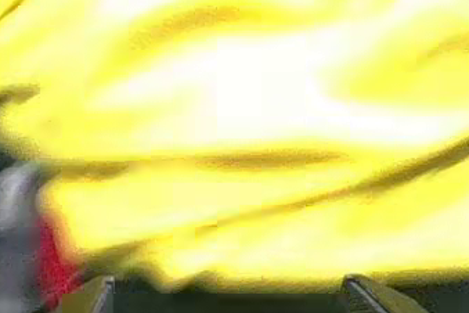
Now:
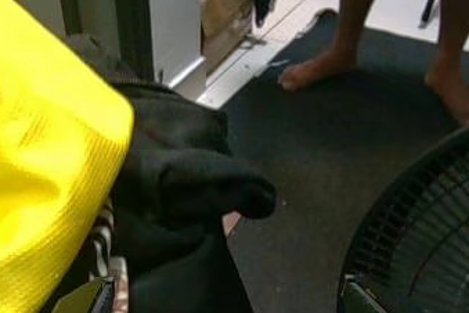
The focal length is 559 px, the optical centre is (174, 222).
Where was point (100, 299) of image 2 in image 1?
on the gripper
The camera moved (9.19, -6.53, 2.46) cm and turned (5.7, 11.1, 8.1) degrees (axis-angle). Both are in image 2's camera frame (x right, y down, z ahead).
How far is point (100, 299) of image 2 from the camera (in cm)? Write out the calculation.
Same point in image 1: it moves with the camera, so can't triangulate
Estimated depth ≈ 9.9 cm
